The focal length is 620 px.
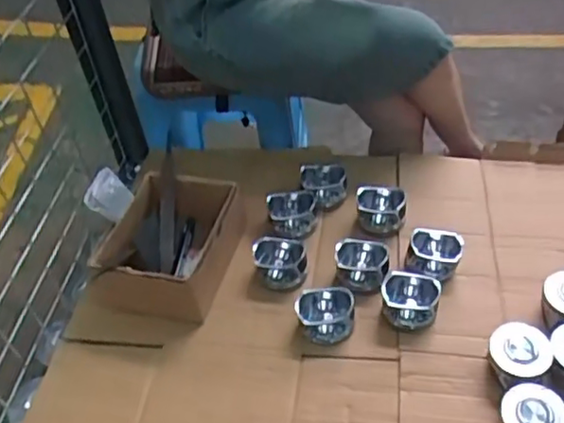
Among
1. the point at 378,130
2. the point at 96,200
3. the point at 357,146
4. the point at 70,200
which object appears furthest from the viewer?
the point at 357,146

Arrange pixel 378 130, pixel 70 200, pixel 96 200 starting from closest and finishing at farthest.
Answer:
pixel 96 200 → pixel 378 130 → pixel 70 200

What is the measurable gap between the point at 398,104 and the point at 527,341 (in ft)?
1.507

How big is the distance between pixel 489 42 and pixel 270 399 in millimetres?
1454

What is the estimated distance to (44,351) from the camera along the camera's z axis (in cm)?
86.6

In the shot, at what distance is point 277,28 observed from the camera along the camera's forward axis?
36.78 inches

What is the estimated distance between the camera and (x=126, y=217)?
2.865 feet

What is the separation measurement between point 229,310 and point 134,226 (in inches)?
6.82

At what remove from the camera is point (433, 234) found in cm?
87.8

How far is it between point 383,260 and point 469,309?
0.138 meters

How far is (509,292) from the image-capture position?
0.863 metres

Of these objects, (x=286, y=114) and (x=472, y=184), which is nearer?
(x=472, y=184)

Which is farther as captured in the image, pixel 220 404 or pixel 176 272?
pixel 176 272

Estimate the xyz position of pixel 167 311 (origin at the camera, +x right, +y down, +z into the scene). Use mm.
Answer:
(-155, 137, 866)

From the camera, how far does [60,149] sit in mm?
1435

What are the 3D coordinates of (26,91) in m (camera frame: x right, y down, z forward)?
(-0.594, -0.281, 1.534)

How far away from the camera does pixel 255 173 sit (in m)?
1.049

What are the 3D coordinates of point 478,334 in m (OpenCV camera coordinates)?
(0.263, 0.165, 0.813)

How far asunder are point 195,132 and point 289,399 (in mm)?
818

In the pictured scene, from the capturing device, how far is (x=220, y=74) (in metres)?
1.045

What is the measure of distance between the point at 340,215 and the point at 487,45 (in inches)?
45.70

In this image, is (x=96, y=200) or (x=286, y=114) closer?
(x=96, y=200)

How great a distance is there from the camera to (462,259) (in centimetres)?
88.8
